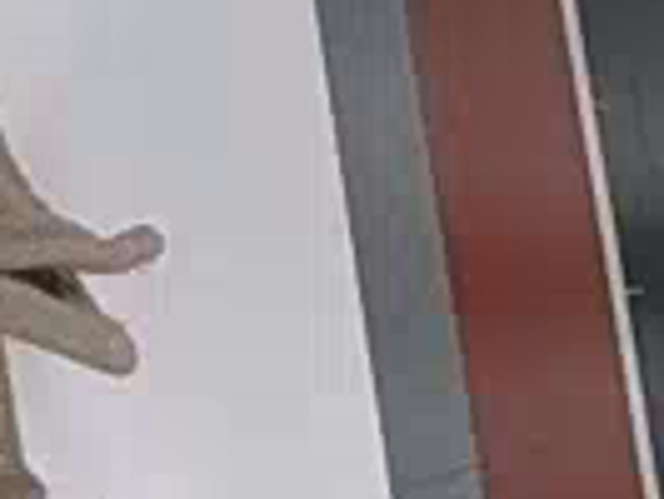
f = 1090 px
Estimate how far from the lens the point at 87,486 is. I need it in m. 0.33 m.
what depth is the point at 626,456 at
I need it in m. 2.77 m.
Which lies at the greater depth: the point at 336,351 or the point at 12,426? The point at 336,351.
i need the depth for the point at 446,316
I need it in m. 2.14 m.
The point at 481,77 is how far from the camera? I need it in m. 2.49 m.
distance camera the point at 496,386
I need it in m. 2.26 m.
